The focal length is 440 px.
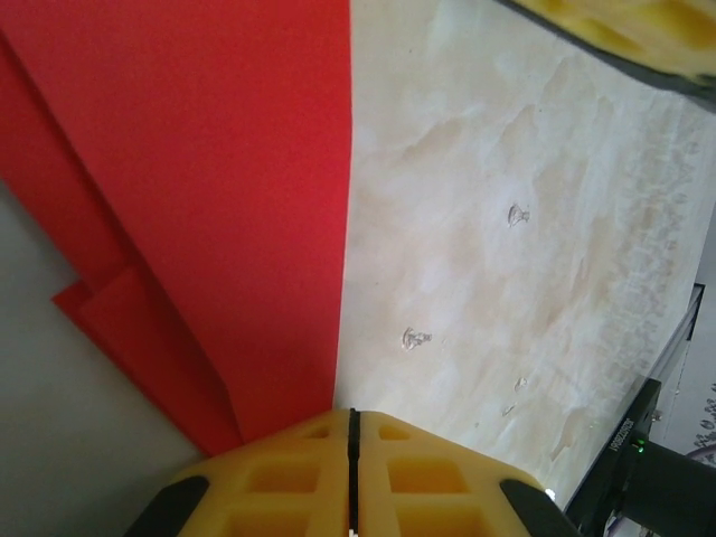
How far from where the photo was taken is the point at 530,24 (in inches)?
4.39

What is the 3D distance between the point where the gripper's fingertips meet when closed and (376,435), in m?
0.02

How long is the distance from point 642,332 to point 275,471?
0.34 metres

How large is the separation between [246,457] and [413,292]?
0.05 metres

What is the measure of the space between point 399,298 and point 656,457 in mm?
346

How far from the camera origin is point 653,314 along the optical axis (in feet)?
1.11

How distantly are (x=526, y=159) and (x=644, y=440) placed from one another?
0.33 meters

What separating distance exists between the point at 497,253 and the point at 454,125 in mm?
45

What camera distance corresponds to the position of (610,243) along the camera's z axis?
0.21 metres

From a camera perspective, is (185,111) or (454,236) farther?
(454,236)

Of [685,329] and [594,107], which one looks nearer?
[594,107]

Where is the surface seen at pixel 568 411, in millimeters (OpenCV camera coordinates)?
(113, 72, 227)

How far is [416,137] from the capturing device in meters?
0.09

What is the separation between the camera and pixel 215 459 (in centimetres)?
7.0

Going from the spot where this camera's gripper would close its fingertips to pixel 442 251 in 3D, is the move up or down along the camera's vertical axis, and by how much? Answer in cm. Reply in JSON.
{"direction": "up", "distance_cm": 3.9}

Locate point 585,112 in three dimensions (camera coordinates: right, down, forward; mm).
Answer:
(81, -55, 151)

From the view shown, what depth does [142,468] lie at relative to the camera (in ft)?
0.21

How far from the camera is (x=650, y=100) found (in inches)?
7.89

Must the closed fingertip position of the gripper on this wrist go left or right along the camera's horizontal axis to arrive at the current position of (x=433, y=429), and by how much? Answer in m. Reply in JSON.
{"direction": "right", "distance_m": 0.023}

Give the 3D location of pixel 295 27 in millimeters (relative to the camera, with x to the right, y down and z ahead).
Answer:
(-8, -34, 61)

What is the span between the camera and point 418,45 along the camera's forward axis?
0.09 m

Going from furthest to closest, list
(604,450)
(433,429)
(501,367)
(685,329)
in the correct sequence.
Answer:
1. (685,329)
2. (604,450)
3. (501,367)
4. (433,429)

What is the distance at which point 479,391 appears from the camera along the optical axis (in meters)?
0.14

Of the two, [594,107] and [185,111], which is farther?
[594,107]

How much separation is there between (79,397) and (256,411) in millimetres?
27

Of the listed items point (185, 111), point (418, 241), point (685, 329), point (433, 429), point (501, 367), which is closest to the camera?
point (185, 111)

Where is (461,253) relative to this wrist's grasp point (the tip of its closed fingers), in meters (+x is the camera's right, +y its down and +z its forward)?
(0.028, -0.039, 0.020)
